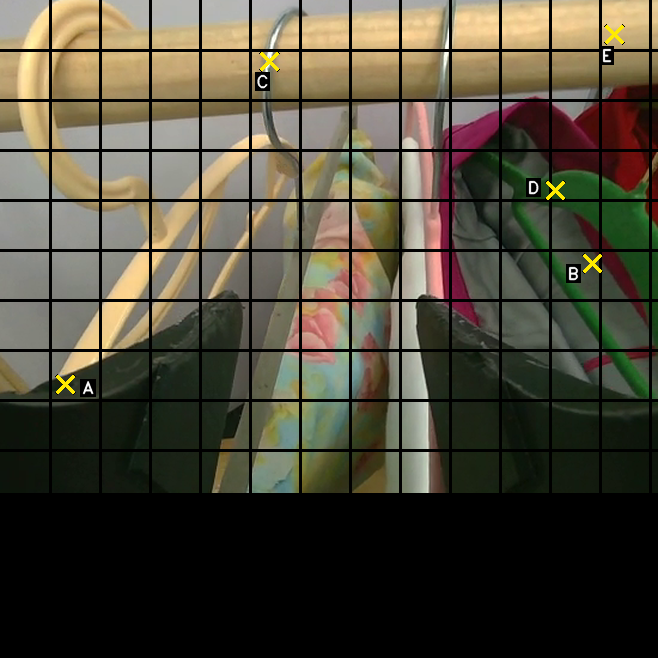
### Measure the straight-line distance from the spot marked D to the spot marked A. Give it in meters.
0.236m

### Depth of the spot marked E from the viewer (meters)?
0.135m

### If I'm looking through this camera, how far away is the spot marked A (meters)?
0.076m

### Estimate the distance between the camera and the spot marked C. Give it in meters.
0.133m

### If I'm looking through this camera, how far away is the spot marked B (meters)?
0.277m

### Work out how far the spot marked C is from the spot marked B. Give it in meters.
0.236m

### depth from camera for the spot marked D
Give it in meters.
0.240m

